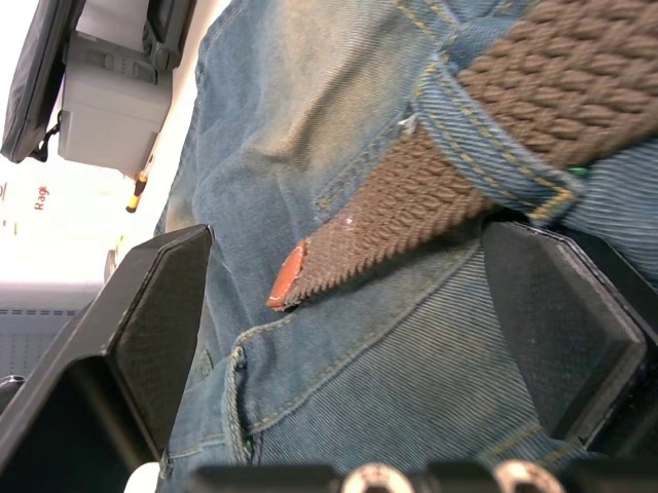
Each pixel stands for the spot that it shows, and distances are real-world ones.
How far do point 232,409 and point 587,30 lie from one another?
0.524 ft

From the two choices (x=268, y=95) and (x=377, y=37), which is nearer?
(x=377, y=37)

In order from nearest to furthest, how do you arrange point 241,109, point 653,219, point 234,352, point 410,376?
point 653,219, point 410,376, point 234,352, point 241,109

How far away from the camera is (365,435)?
0.391ft

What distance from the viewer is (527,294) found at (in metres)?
0.08

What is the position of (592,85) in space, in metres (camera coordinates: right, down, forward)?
(0.047, -0.028, 0.070)

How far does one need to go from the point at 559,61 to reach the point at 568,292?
0.04 m

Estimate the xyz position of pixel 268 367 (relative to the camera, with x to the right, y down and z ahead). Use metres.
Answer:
(-0.023, 0.048, 0.155)

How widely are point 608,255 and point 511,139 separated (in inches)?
1.11

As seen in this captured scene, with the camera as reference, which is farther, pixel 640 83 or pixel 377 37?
pixel 377 37

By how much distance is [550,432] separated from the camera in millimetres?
70

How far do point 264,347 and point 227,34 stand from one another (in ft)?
0.72

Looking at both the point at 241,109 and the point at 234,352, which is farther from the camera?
the point at 241,109

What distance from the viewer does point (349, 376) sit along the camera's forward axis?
0.419 feet

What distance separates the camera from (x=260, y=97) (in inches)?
8.57

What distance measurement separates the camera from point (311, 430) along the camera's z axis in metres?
0.13

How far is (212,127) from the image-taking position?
0.27m

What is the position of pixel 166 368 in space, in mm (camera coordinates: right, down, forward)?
(-29, 22, 71)

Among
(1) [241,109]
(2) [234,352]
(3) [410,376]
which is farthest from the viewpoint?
(1) [241,109]

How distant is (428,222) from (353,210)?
0.101 feet

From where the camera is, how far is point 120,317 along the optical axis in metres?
0.06

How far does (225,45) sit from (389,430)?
10.19 inches

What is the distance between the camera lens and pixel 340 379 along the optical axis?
5.13 inches
